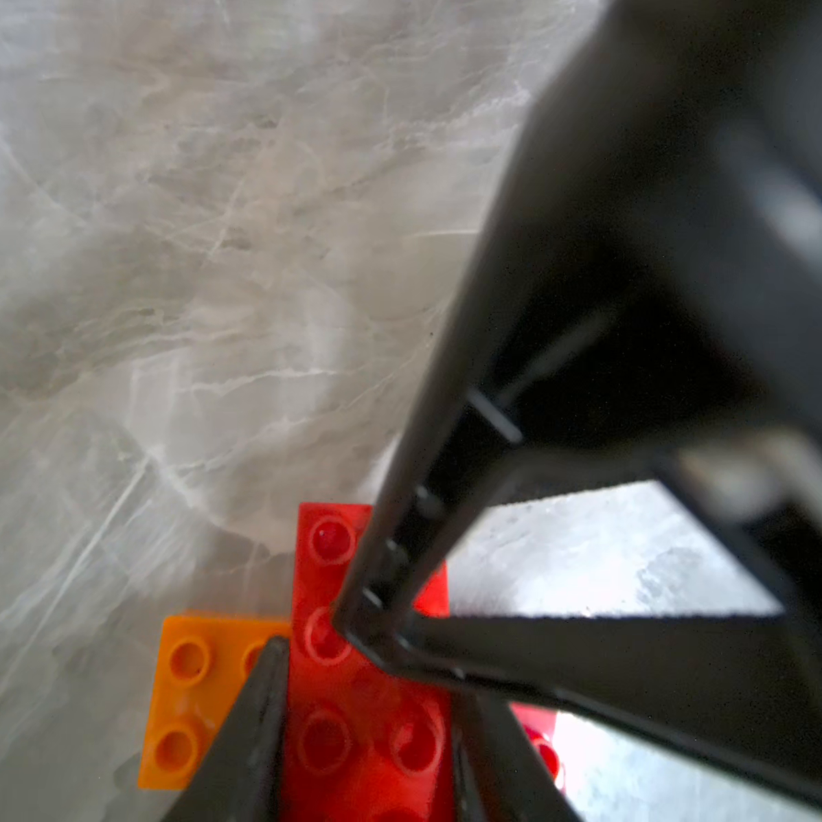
- Is the orange brick at column 211, row 648 left or right of the gripper, and by how much? [centimeters]
- 3.5 centimeters to the left.
- Along the line the hand is pointing, how far ahead of the fingertips does the orange brick at column 211, row 648 lie? [centimeters]
- 0.8 centimeters.
